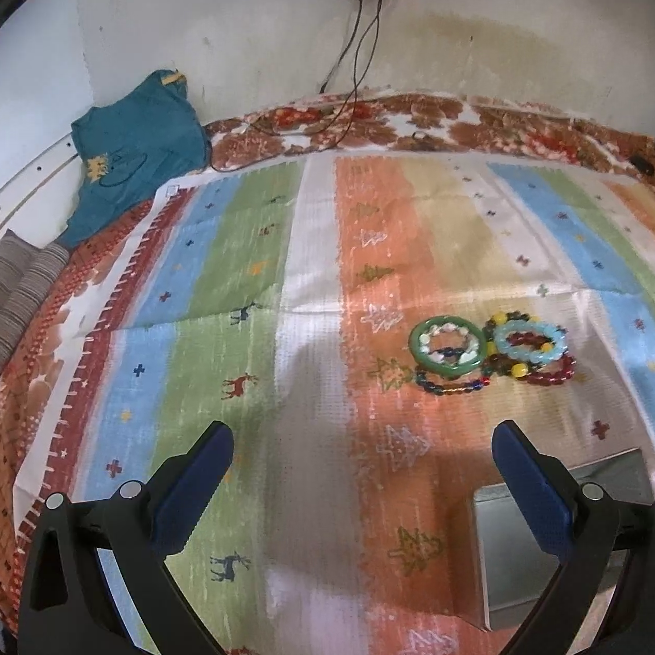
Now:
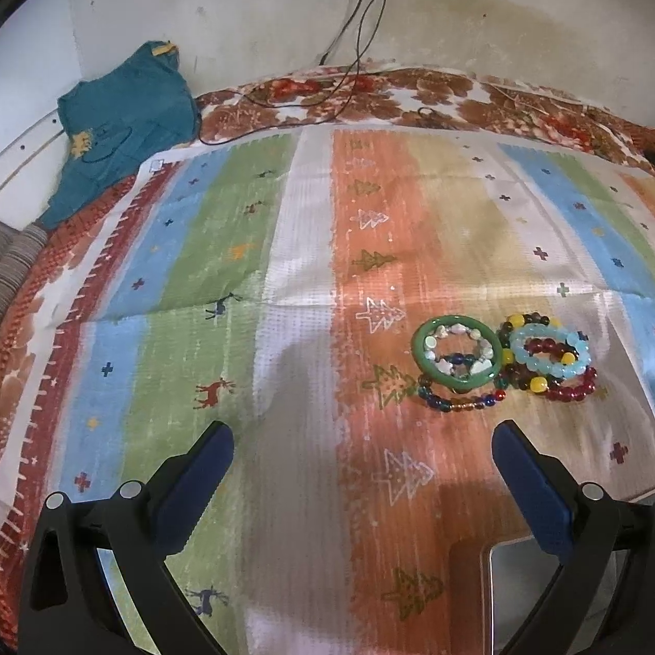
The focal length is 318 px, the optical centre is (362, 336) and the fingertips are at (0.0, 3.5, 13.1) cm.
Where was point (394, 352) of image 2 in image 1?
[394, 348]
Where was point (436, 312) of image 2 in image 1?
[429, 314]
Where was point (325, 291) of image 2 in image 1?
[334, 299]
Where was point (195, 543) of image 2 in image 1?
[220, 513]
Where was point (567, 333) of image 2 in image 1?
[544, 326]
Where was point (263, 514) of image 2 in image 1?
[282, 483]
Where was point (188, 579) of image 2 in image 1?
[213, 548]
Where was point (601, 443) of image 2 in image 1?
[582, 421]
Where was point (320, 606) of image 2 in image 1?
[333, 563]
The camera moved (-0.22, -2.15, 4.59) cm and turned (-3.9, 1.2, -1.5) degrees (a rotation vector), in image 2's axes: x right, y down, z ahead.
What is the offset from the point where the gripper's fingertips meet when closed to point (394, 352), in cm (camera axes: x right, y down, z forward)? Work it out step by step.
Match in image 1: (394, 348)
Lens distortion: small
With the camera's turn undone = (394, 348) rotated by (3.9, -1.2, 1.5) degrees = (387, 327)
Disparity in y = 327 - 352 = -25 px
Pixels from centre = 327 - 336 = -9 px
Depth = (focal length * move down - pixels from centre * move ahead) / disparity = (318 * (-2.15) - (-9) * 4.59) / (-25) = (-683.7 - (-41.31)) / (-25) = -642.39 / (-25) = 25.7 cm
Right of the camera = (x - centre x) * depth / focal length = (394 - 362) * 25.7 / 318 = 2.6 cm
Down from the camera = (y - centre y) * depth / focal length = (352 - 336) * 25.7 / 318 = 1.3 cm
From the fingertips = (right, down, depth) - fingertips = (2.6, 1.3, 25.7) - (0.0, 3.5, 13.1) = (2.6, -2.2, 12.6) cm
Would the fingertips close on that exact spot? no
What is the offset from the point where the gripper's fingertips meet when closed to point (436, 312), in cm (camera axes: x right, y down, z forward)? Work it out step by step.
Match in image 1: (429, 314)
Lens distortion: small
With the camera's turn undone = (429, 314) rotated by (3.9, -1.2, 1.5) degrees = (423, 294)
Disparity in y = 294 - 312 = -18 px
Pixels from centre = 294 - 336 = -42 px
Depth = (focal length * move down - pixels from centre * move ahead) / disparity = (318 * (-2.15) - (-42) * 4.59) / (-18) = (-683.7 - (-192.78)) / (-18) = -490.92 / (-18) = 27.3 cm
Right of the camera = (x - centre x) * depth / focal length = (436 - 362) * 27.3 / 318 = 6.4 cm
Down from the camera = (y - centre y) * depth / focal length = (312 - 336) * 27.3 / 318 = -2.1 cm
From the fingertips = (right, down, depth) - fingertips = (6.4, -2.1, 27.3) - (0.0, 3.5, 13.1) = (6.4, -5.6, 14.2) cm
Would the fingertips close on that exact spot? no
